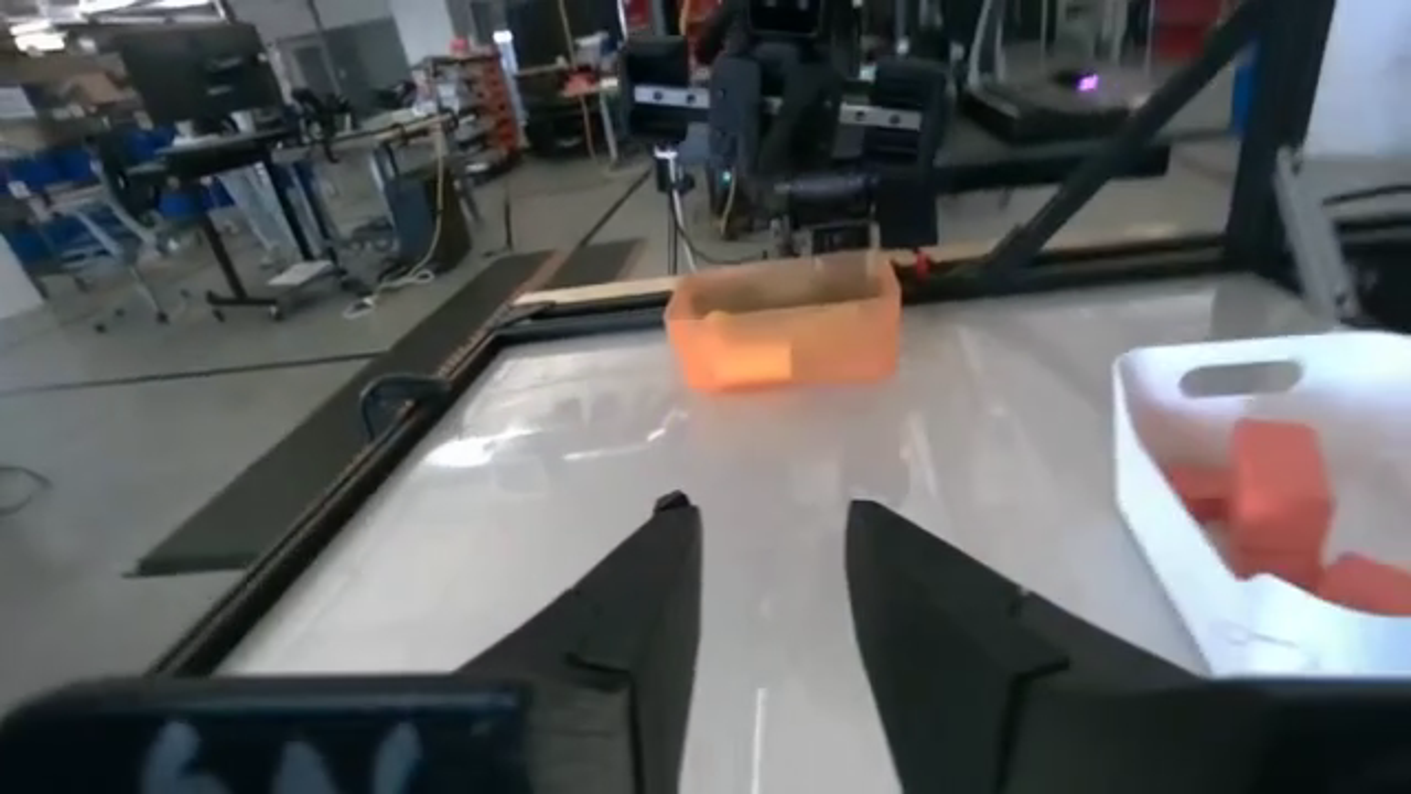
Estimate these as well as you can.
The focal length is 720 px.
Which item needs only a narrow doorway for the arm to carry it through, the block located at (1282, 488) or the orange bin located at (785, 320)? the block
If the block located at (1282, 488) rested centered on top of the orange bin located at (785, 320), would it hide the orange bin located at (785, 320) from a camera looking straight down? no
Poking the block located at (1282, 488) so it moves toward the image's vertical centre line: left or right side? right
